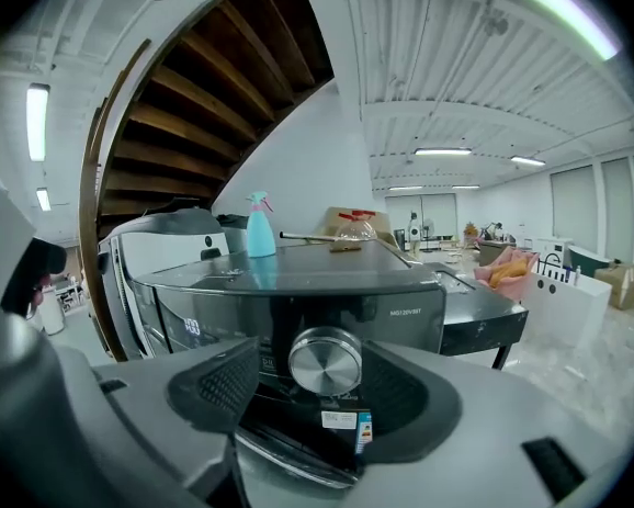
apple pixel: Not found
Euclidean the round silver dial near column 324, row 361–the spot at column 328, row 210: 159.2 centimetres
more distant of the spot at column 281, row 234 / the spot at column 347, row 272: The spot at column 281, row 234
